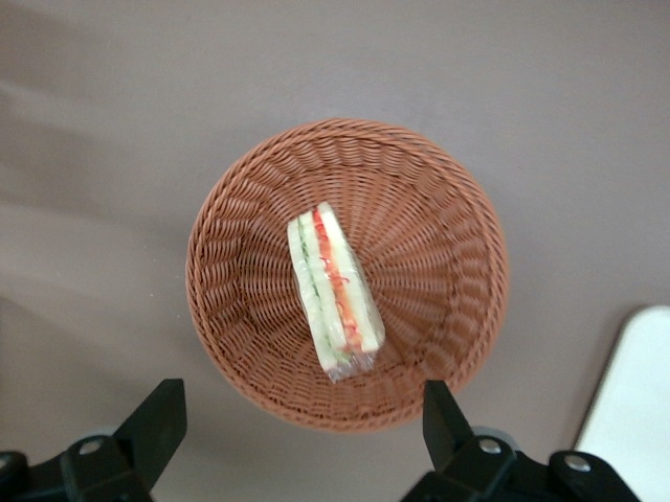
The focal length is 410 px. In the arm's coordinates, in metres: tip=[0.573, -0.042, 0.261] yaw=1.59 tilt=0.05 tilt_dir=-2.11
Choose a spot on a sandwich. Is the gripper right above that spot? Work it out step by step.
Sandwich: pixel (338, 305)
Going straight down, the gripper lands at: (330, 293)
Error right in the picture ≈ 0.007 m
Error up in the picture ≈ -0.009 m
Picture right, in the arm's axes = (cos(yaw), sin(yaw)) = (cos(1.59), sin(1.59)) = (-0.019, 1.000)
Picture up, in the arm's axes = (-sin(yaw), cos(yaw)) = (-1.000, -0.019)
Move = error right × picture right + error up × picture up = 0.007 × (-0.019, 1.000) + (-0.009) × (-1.000, -0.019) = (0.009, 0.007) m
Target = tip + move = (0.573, -0.042) + (0.009, 0.007) = (0.582, -0.035) m
Distance to move = √(0.009² + 0.007²) = 0.011 m
Lined up (within 0.02 m)? 0.011 < 0.02, so yes
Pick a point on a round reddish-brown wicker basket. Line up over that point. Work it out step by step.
Round reddish-brown wicker basket: pixel (420, 224)
Going straight down, the gripper lands at: (330, 293)
Error right in the picture ≈ 0.084 m
Error up in the picture ≈ 0.049 m
Picture right, in the arm's axes = (cos(yaw), sin(yaw)) = (cos(1.59), sin(1.59)) = (-0.019, 1.000)
Picture up, in the arm's axes = (-sin(yaw), cos(yaw)) = (-1.000, -0.019)
Move = error right × picture right + error up × picture up = 0.084 × (-0.019, 1.000) + 0.049 × (-1.000, -0.019) = (-0.051, 0.083) m
Target = tip + move = (0.573, -0.042) + (-0.051, 0.083) = (0.522, 0.041) m
Distance to move = √((-0.051)² + 0.083²) = 0.097 m
Lined up before the move (within 0.02 m)? 0.097 ≥ 0.02, so no
